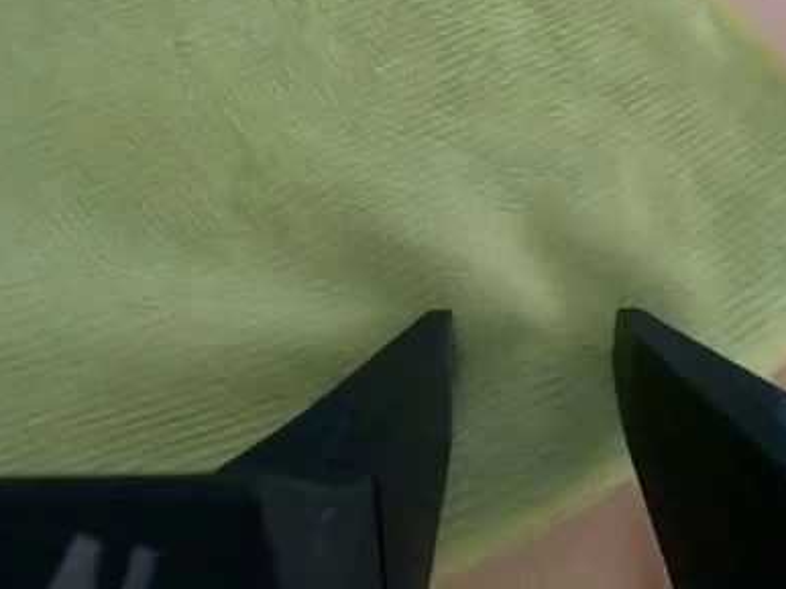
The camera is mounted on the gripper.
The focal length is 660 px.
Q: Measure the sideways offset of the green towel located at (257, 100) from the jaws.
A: 1.9 inches to the left.
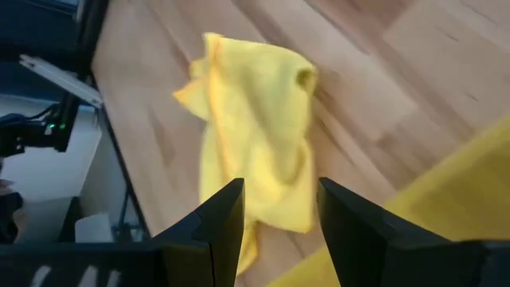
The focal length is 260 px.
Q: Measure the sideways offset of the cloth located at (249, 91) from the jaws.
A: 0.7 inches to the left.
